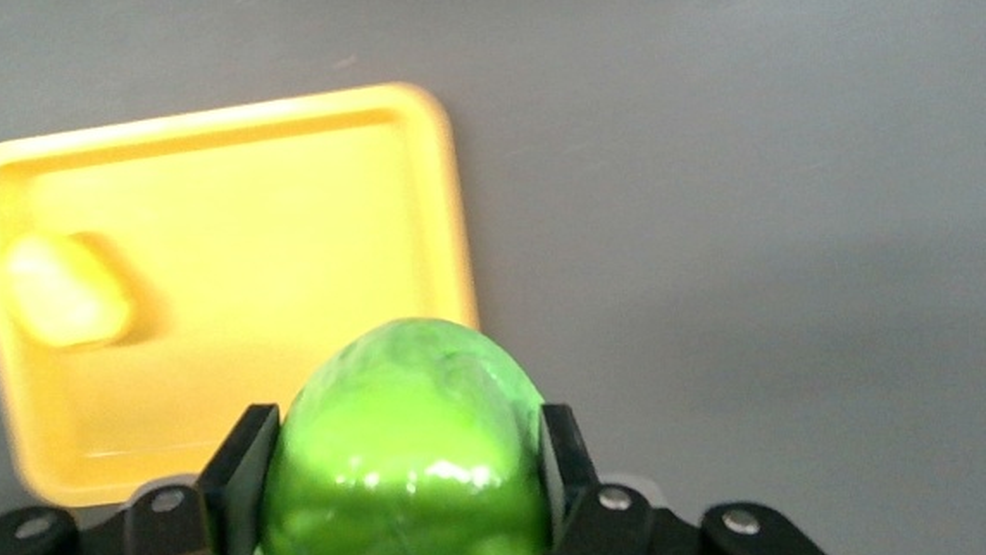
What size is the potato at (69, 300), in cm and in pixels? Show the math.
Actual size ~ 7.3 cm
Endpoints: (69, 236), (69, 347)
Apparent size = 347 - 236 = 111 px
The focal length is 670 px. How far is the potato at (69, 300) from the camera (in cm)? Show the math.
Distance from the camera = focal length * actual size / apparent size = 670 * 7.3 / 111 = 44.1 cm
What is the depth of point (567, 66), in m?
0.455
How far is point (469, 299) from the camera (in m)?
0.472
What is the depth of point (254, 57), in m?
0.460
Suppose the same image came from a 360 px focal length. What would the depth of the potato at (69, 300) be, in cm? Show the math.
Distance from the camera = focal length * actual size / apparent size = 360 * 7.3 / 111 = 23.7 cm
